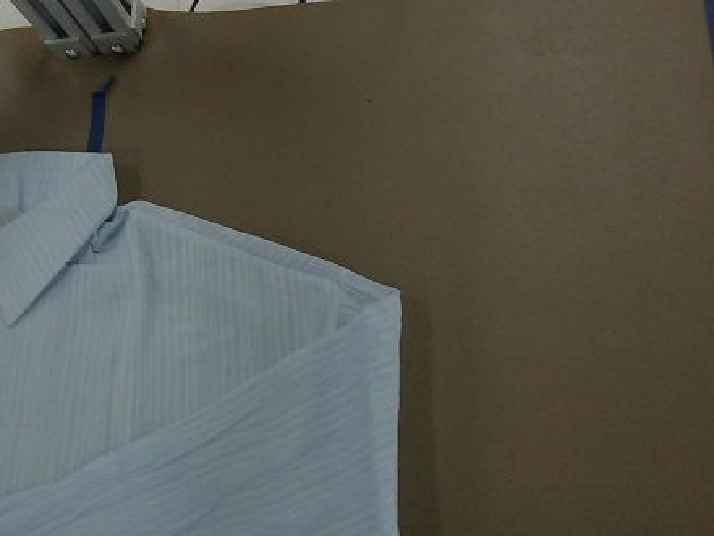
lens-to-spot at (x=391, y=246) distance: 18 in
depth to the spot at (x=659, y=459): 16 in
the spot at (x=408, y=133) → the spot at (x=391, y=246) length: 3 in
depth reading for the spot at (x=664, y=520): 15 in
distance camera to the spot at (x=408, y=133): 18 in
